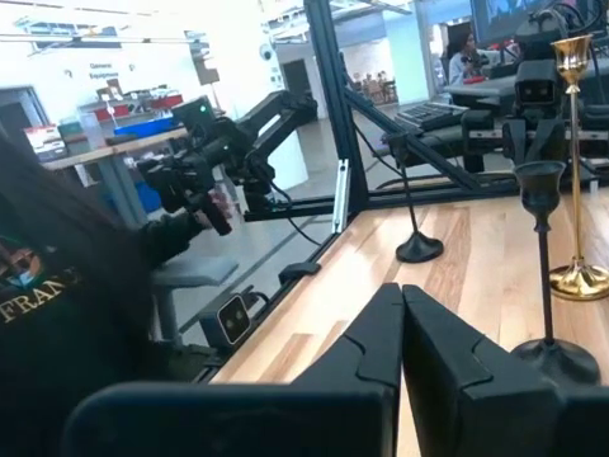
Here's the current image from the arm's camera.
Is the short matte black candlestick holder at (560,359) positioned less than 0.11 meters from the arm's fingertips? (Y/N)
N.
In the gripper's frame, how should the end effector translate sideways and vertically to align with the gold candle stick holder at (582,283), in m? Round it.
0.21 meters right / 0.14 meters down.
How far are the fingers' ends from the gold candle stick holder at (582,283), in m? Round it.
~0.37 meters.
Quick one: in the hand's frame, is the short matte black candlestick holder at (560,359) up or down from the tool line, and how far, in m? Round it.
0.14 meters down.
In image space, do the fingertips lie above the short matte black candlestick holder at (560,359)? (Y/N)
Y.
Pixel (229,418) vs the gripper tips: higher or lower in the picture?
Lower.
